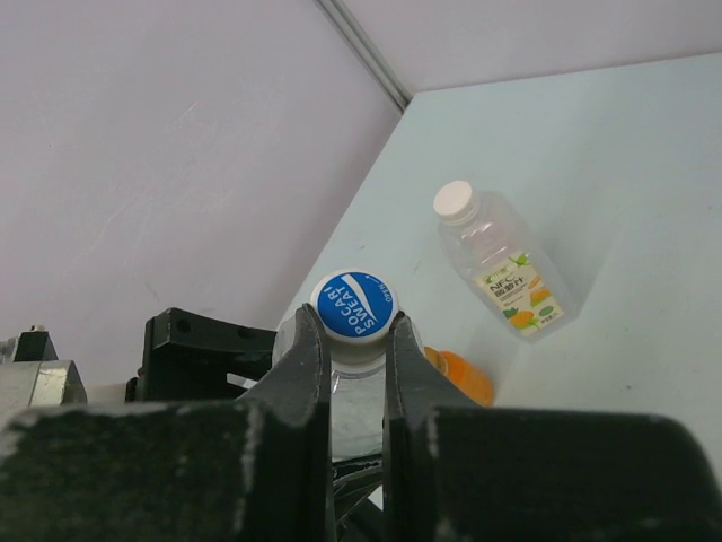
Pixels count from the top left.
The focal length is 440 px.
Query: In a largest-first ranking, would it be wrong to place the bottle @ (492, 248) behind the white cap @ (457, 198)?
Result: yes
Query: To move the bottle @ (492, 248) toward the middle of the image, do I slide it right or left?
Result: left
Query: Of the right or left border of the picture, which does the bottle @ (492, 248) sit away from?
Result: left
